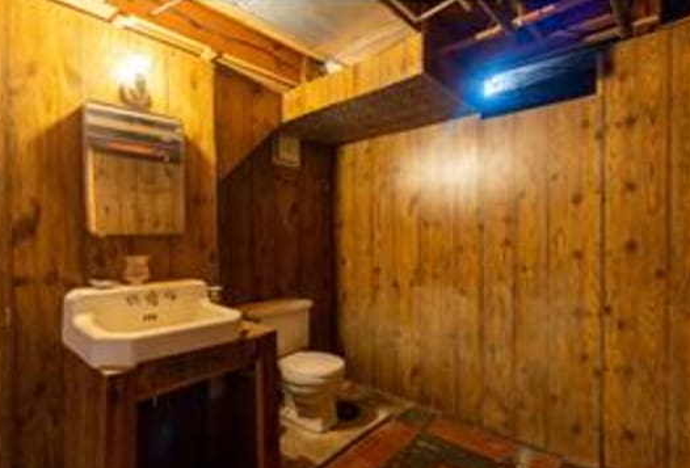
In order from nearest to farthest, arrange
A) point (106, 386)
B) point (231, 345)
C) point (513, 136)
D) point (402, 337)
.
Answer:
point (106, 386) < point (231, 345) < point (513, 136) < point (402, 337)

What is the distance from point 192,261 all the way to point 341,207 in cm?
140

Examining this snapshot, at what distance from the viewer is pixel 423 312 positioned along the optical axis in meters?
2.71

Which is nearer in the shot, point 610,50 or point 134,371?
point 134,371

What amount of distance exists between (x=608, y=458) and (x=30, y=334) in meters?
2.45

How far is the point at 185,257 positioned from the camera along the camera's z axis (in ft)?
6.45

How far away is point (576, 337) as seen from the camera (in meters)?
2.09

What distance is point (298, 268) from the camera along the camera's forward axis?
295 cm

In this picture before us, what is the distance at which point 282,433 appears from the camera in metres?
2.34

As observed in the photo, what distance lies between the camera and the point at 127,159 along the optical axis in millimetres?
1744

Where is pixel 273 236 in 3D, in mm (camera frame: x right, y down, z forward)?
(-456, 18, 2781)

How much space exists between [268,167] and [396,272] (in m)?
1.06

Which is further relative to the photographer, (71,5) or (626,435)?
(626,435)

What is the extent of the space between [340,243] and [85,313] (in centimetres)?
189

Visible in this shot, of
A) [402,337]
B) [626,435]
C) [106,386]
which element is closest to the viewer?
[106,386]

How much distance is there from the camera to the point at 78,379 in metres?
1.50

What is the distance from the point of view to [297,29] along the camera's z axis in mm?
2378

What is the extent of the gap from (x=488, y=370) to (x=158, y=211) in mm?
1880

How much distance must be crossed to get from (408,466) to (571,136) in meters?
1.73

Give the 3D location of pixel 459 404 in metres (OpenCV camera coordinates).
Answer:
(0.67, 0.99, 2.54)

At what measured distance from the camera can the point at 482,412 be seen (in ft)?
8.02

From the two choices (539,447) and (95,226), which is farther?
(539,447)

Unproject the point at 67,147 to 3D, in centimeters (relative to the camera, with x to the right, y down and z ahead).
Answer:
(-105, -33, 163)
